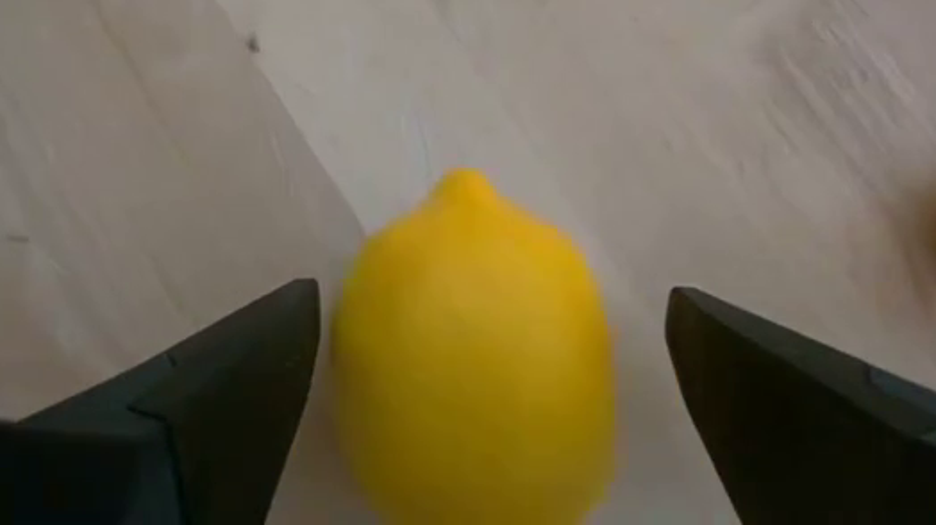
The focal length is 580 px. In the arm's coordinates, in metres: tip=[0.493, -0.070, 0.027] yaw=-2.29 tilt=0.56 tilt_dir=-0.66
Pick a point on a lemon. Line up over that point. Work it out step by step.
Lemon: pixel (477, 354)
Spot straight below the gripper: (502, 304)
Offset right in the picture ≈ -0.006 m
Offset up in the picture ≈ -0.009 m
Picture right, in the arm's axes = (cos(yaw), sin(yaw)) = (cos(-2.29), sin(-2.29)) = (-0.659, -0.752)
Picture up, in the arm's axes = (-sin(yaw), cos(yaw)) = (0.752, -0.659)
Move = offset right × picture right + offset up × picture up = -0.006 × (-0.659, -0.752) + (-0.009) × (0.752, -0.659) = (-0.003, 0.010) m
Target = tip + move = (0.493, -0.070) + (-0.003, 0.010) = (0.490, -0.060) m
Distance to move = √((-0.003)² + 0.010²) = 0.010 m
Lined up before moving (within 0.02 m)? 0.010 < 0.02, so yes
